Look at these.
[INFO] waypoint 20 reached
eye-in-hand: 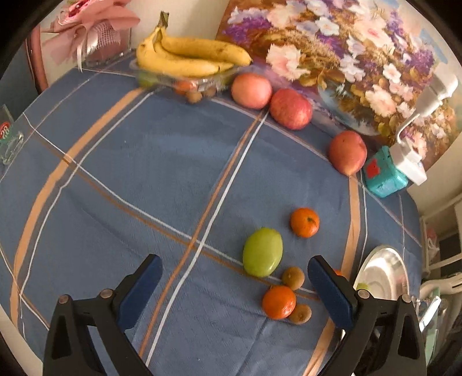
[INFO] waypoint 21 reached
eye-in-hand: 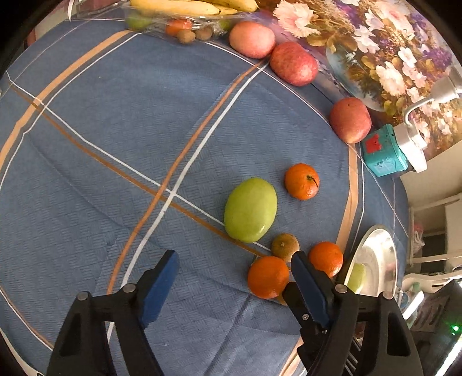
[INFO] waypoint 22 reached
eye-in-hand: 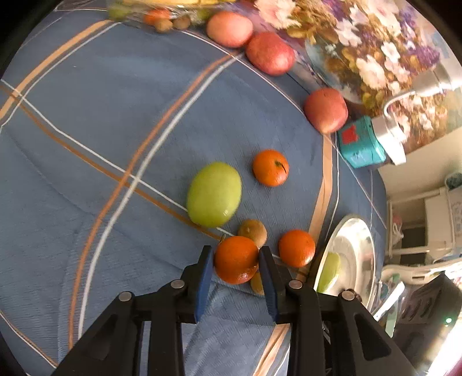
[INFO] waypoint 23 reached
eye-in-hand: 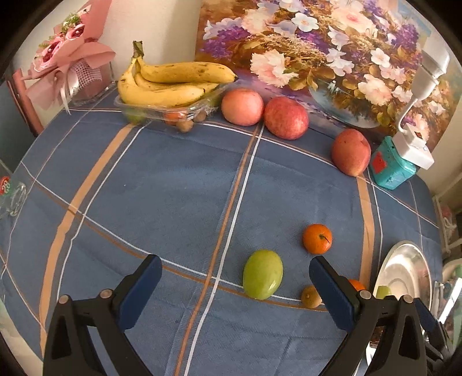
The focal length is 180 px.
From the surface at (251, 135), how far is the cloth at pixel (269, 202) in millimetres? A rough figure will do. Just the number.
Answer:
125
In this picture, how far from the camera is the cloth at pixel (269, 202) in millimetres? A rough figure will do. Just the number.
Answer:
225
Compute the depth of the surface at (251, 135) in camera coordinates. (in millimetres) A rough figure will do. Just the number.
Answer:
278
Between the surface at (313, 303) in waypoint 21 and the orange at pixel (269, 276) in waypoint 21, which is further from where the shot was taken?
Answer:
orange at pixel (269, 276) in waypoint 21
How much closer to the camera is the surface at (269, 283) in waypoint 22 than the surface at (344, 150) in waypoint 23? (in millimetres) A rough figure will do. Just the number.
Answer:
156
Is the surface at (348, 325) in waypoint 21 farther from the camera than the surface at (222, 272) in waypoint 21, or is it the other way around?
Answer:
surface at (222, 272) in waypoint 21
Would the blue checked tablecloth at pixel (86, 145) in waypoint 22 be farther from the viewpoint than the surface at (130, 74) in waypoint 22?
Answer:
no
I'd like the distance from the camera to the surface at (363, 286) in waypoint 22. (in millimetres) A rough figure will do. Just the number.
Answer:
257
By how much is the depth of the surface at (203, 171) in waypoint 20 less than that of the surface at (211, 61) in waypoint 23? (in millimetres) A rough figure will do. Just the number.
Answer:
44
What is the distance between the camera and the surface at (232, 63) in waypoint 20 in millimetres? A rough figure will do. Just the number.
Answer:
224
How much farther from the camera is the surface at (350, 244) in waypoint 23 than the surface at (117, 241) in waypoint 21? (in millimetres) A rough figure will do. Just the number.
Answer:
94
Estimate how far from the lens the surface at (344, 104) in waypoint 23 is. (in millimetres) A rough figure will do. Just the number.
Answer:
251
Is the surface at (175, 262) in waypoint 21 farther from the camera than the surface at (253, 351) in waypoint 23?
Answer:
no
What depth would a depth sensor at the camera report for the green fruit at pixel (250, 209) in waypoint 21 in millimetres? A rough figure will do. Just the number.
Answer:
127
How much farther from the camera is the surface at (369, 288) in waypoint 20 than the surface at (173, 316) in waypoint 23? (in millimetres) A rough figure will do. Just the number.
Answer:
57
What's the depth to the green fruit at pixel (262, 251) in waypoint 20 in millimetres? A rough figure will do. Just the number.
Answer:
163
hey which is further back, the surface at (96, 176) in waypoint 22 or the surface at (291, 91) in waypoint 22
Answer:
surface at (291, 91) in waypoint 22
